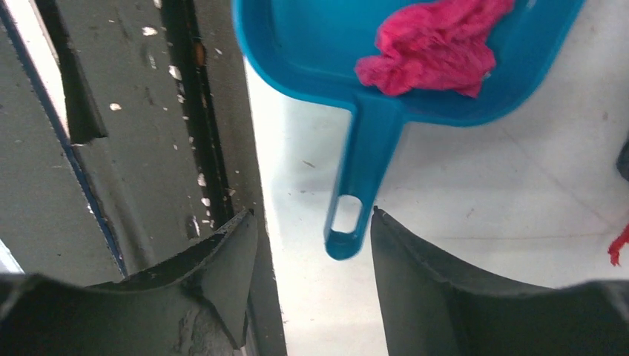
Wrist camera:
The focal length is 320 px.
> Find the distance between the surface at <514, 93> and the camera. I need it in centimeters.
Roughly 13 cm
> does the surface at <340, 199> sit closer to the lens than the surface at <420, 340> does
Return a boolean.
False
> Which is the more distant of the surface at <90, 143> and the surface at <118, 265>?
The surface at <118, 265>
> camera to the surface at <135, 95> distance pls
I need it in centimeters.
Roughly 14 cm
> Let me know the depth of the surface at <221, 33>. I need it in centimeters.
Roughly 13 cm
